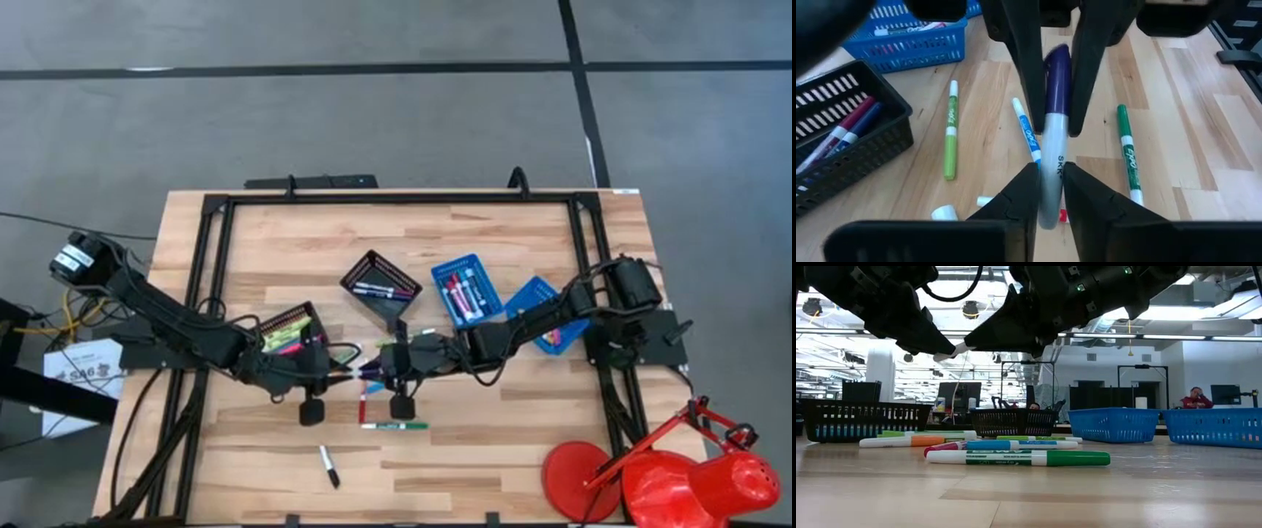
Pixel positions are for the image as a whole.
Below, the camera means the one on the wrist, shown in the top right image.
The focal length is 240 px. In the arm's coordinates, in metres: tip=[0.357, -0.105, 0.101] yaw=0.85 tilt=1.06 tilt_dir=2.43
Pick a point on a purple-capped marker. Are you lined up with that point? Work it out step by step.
Purple-capped marker: pixel (1051, 137)
Going straight down, the gripper lands at: (1052, 174)
Gap right in the image: about -0.001 m
Gap up in the image: about 0.010 m
Image right, in the arm's axes = (cos(yaw), sin(yaw)) = (cos(0.85), sin(0.85)) = (0.660, 0.751)
Image up, in the arm's axes = (-sin(yaw), cos(yaw)) = (-0.751, 0.660)
Move = gap right * image right + gap up * image up = -0.001 * (0.660, 0.751) + 0.010 * (-0.751, 0.660) = (-0.008, 0.006) m
Goal = tip + move = (0.357, -0.105) + (-0.008, 0.006) = (0.349, -0.099) m
Length of the move = sqrt((-0.008)^2 + 0.006^2) = 0.010 m
Lined up (within 0.02 m)? 0.010 < 0.02, so yes
